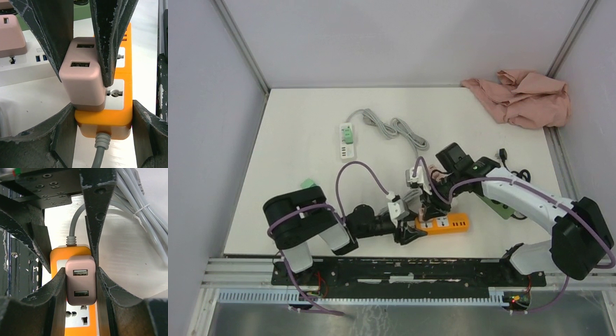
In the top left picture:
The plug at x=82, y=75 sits 8.9 centimeters from the camera.
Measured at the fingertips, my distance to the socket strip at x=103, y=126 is 3.2 centimeters.
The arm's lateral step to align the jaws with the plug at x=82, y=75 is 1.3 centimeters left.
